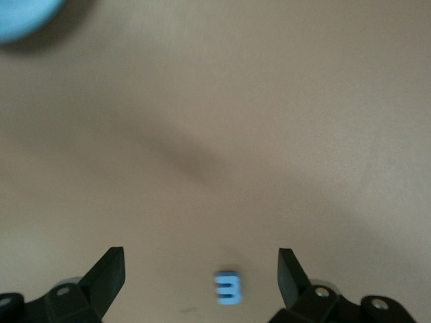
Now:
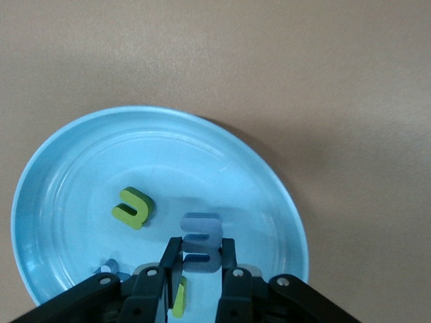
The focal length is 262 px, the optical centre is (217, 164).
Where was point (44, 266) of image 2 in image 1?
out of view
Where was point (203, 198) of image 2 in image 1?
out of view
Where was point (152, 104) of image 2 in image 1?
out of view
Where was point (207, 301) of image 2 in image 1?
out of view
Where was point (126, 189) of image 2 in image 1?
out of view
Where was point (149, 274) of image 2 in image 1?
on the gripper
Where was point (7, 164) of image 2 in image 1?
out of view
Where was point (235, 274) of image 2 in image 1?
on the gripper
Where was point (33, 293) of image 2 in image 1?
out of view
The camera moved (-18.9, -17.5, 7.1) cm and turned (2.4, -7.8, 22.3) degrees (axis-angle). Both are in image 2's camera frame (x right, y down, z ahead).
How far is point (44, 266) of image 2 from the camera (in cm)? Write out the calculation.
In image 1: out of view, so can't triangulate
Depth by eye ≈ 19.4 cm
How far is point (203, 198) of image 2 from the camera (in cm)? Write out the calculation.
In image 1: out of view, so can't triangulate
Depth by eye ≈ 17.7 cm
